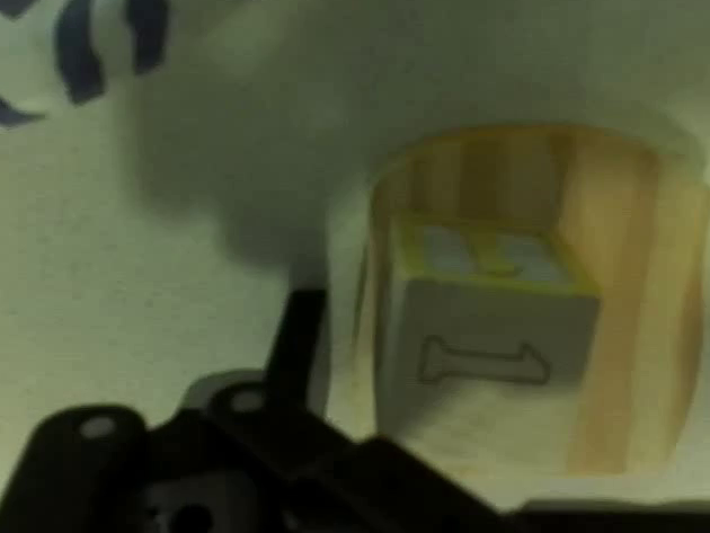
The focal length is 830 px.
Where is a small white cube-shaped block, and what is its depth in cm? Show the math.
Pixel: (490, 293)
Opposite edges: (379, 332), (587, 361)
Apparent size = √((587 - 379)² + (361 - 332)²) = 210 px
Real size ≈ 3.1 cm
Depth = focal length · real size / apparent size = 830 · 3.1 / 210 = 12.3 cm
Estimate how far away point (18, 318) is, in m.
0.156
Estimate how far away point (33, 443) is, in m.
0.104
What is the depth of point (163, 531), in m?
0.113
